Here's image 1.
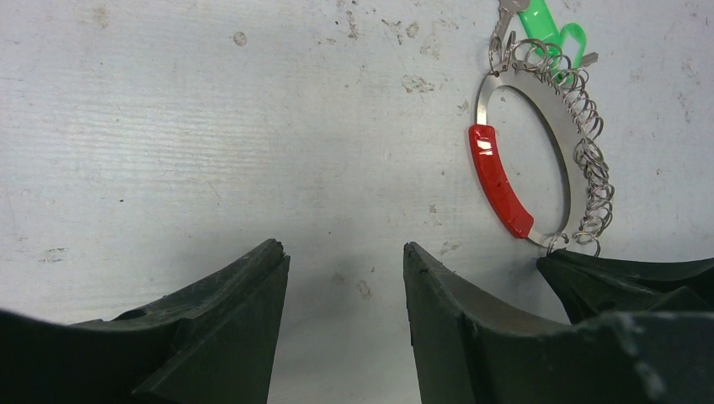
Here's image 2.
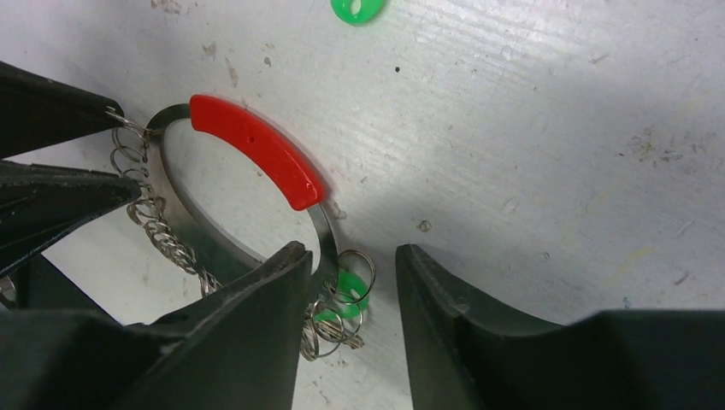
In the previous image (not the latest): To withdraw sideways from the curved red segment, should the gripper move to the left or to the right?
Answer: left
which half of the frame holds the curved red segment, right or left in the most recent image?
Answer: left
